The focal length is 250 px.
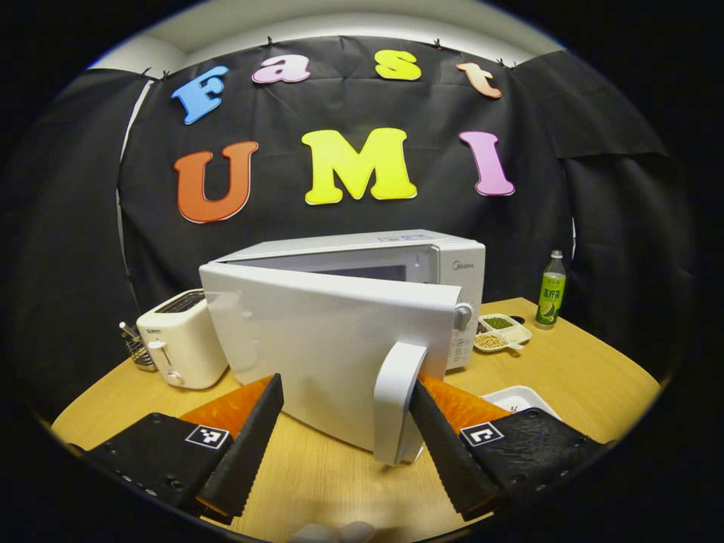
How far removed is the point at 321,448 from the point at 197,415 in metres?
0.22

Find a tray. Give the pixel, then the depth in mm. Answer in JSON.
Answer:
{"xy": [519, 398], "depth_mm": 262}

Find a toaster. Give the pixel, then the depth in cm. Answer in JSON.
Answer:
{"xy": [185, 348], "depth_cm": 28.6}

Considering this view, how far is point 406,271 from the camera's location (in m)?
0.33

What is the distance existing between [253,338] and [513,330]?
518 mm

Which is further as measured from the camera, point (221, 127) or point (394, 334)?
point (221, 127)

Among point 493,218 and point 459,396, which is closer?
point 459,396

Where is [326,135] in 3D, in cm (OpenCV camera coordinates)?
(-10.5, -49.4, 65.1)

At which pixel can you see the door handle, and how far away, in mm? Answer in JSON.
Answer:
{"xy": [396, 403], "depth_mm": 115}

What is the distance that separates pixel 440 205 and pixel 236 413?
0.76 metres

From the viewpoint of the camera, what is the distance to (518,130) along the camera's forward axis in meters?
0.64

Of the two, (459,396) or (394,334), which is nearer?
(459,396)

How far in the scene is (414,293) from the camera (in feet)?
0.44

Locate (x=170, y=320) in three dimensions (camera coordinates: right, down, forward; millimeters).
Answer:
(-297, 86, 282)

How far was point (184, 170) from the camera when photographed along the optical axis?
1.865ft

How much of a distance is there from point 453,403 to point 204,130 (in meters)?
0.97

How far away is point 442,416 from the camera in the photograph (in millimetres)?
87

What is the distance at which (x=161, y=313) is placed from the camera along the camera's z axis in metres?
0.31

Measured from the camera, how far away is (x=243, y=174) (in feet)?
2.05

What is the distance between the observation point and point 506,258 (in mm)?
736
